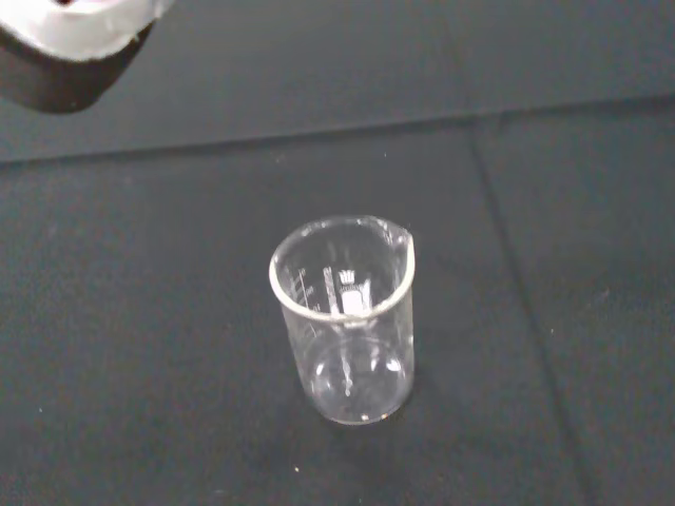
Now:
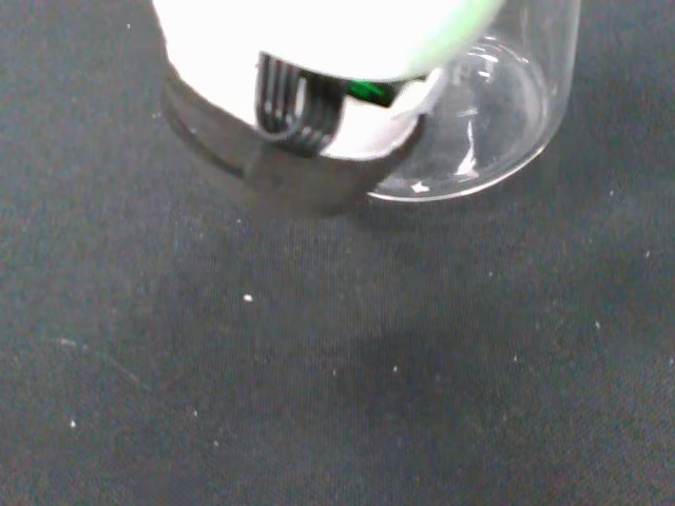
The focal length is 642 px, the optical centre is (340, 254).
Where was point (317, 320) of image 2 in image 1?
[328, 481]
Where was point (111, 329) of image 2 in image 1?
[239, 487]
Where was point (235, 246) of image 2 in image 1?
[290, 446]
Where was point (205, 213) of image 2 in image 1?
[275, 429]
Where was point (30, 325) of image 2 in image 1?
[202, 485]
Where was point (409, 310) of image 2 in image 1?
[366, 476]
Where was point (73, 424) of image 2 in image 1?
out of view
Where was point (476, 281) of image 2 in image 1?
[394, 462]
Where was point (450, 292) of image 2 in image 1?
[383, 467]
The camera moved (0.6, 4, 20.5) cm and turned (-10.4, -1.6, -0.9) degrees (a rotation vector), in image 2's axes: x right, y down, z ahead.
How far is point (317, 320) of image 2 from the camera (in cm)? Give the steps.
Match in image 1: (328, 481)
Lens distortion: small
With the camera's turn undone = (328, 481) rotated by (10.4, 1.6, 0.9) degrees = (344, 356)
Parallax in y = 356 - 320 = 36 px
Pixels from centre = 356 - 254 = 102 px
Depth = (focal length · move down - pixels from centre · move ahead) / parallax = (642 · 4 - 102 · 20.5) / 36 = (2568 - 2091) / 36 = 477 / 36 = 13.2 cm
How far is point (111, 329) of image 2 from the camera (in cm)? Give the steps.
Match in image 1: (239, 487)
Lens distortion: small
With the camera's turn undone = (239, 487) rotated by (10.4, 1.6, 0.9) degrees = (259, 360)
Parallax in x = 259 - 111 = 148 px
Pixels from centre = 259 - 340 = -81 px
Depth = (focal length · move right - pixels from centre · move ahead) / parallax = (642 · 0.6 - (-81) · 20.5) / 148 = (385.2 - (-1660.5)) / 148 = 2045.7 / 148 = 13.8 cm
